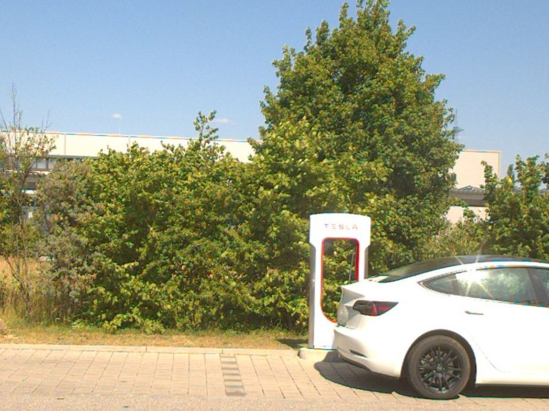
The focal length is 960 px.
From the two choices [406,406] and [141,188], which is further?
[141,188]

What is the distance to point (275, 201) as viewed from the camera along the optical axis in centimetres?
1440

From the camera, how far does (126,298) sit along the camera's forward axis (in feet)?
47.5

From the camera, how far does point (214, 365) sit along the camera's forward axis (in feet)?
38.2

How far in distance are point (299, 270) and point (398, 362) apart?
454 centimetres

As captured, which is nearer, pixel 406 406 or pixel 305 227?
pixel 406 406

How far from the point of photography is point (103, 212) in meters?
14.6

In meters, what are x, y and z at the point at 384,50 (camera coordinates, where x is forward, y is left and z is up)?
(17.95, -2.02, 2.74)

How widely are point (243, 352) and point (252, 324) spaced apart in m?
2.99

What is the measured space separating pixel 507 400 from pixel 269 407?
2.74 meters

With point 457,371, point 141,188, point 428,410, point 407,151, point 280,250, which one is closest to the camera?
point 428,410

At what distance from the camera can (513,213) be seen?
15144mm

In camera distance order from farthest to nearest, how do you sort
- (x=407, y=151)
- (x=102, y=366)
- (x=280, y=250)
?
(x=407, y=151)
(x=280, y=250)
(x=102, y=366)

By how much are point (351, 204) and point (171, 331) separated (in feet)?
11.0

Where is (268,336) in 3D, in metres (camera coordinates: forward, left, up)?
(14.44, 0.09, -1.88)

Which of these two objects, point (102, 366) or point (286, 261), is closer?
point (102, 366)

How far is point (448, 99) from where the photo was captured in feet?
61.9

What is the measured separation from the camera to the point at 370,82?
17446 mm

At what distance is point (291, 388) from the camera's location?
10395mm

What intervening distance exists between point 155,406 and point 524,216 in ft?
26.9

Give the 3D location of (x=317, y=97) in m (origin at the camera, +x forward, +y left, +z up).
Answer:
(18.15, -0.80, 1.94)

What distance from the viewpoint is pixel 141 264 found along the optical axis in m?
14.7

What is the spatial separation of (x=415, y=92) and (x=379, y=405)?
30.9 feet
